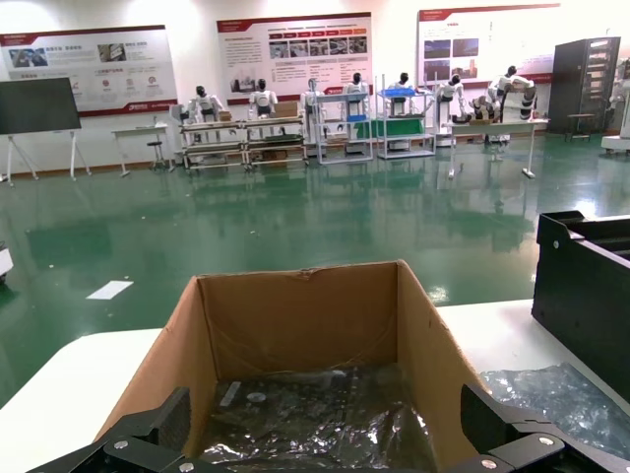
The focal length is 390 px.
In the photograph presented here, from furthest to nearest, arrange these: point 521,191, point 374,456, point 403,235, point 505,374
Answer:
point 521,191, point 403,235, point 505,374, point 374,456

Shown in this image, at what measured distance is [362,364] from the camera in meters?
0.48

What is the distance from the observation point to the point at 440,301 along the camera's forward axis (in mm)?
2148

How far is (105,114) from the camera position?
614.4cm

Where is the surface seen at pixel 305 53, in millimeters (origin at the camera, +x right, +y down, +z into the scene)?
(-115, -3039, 6469)

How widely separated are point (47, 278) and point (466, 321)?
3.21 m

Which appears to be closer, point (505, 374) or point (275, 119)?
point (505, 374)

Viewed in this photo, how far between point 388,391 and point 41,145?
23.574ft

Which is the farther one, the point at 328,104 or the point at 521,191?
the point at 328,104

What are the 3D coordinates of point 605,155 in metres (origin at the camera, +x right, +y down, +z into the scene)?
(4.096, -1.108, 5.331)

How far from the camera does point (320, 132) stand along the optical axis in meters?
6.35

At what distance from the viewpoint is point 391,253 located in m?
2.84

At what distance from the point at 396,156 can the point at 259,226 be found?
3.38 metres

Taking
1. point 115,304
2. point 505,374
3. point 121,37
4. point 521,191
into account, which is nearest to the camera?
point 505,374

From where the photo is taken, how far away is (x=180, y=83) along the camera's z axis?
6.25m

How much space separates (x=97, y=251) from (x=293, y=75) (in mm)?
4575

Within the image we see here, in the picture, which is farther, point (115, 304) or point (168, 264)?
point (168, 264)

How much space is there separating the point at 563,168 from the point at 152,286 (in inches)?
192.84

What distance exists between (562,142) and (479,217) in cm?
430.0

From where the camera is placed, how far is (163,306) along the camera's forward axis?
235.4cm

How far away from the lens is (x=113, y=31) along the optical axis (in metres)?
5.81

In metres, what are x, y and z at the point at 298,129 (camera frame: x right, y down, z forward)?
(-0.229, -1.754, 6.461)

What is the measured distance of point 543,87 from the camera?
6775 mm
